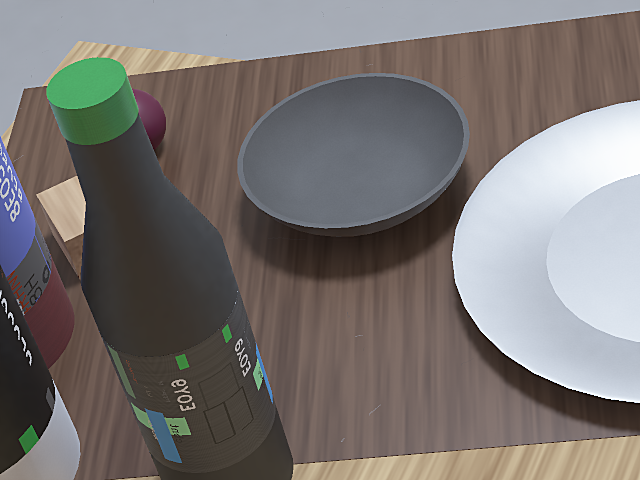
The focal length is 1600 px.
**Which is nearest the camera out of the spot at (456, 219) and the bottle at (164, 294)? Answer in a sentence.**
Measured from the camera, the closer of the spot at (456, 219) and the bottle at (164, 294) is the bottle at (164, 294).

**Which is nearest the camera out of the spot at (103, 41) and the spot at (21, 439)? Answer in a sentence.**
Measured from the camera, the closer of the spot at (103, 41) and the spot at (21, 439) is the spot at (21, 439).

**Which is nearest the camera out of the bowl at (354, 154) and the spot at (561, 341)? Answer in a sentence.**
Measured from the camera, the closer of the bowl at (354, 154) and the spot at (561, 341) is the spot at (561, 341).

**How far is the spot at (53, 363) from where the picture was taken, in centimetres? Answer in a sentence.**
The camera sees the spot at (53, 363) at a depth of 81.2 cm.

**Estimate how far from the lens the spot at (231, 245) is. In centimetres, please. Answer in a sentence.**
From the viewpoint of this photo, the spot at (231, 245) is 85.2 cm away.

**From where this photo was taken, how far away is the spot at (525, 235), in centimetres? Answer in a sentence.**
In camera coordinates, the spot at (525, 235) has a depth of 80.2 cm.

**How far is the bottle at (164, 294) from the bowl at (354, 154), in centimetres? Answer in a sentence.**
Measured in 3D, the distance from the bottle at (164, 294) to the bowl at (354, 154) is 28.0 cm.

